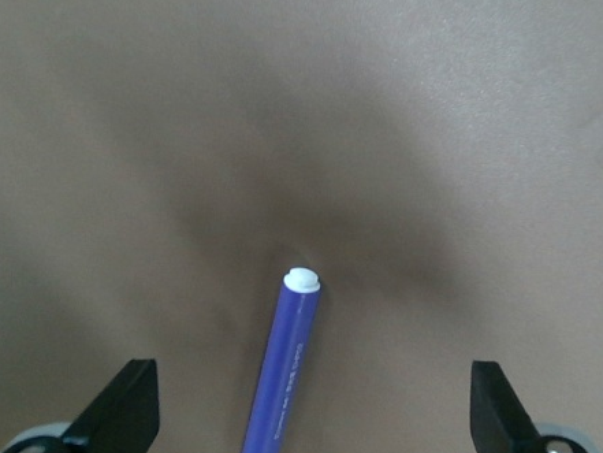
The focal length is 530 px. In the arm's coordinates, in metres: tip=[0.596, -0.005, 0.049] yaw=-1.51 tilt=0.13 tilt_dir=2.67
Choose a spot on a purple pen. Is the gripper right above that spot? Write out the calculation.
Purple pen: pixel (300, 290)
Going straight down, the gripper lands at: (333, 295)
Gap right in the image ~ -0.012 m
Gap up in the image ~ 0.006 m
Image right, in the arm's axes = (cos(yaw), sin(yaw)) = (cos(-1.51), sin(-1.51)) = (0.061, -0.998)
Image up, in the arm's axes = (-sin(yaw), cos(yaw)) = (0.998, 0.061)
Move = gap right * image right + gap up * image up = -0.012 * (0.061, -0.998) + 0.006 * (0.998, 0.061) = (0.005, 0.012) m
New position = tip + move = (0.596, -0.005) + (0.005, 0.012) = (0.601, 0.007) m
Distance to move = sqrt(0.005**2 + 0.012**2) = 0.013 m
Lined up (within 0.02 m)? 0.013 < 0.02, so yes
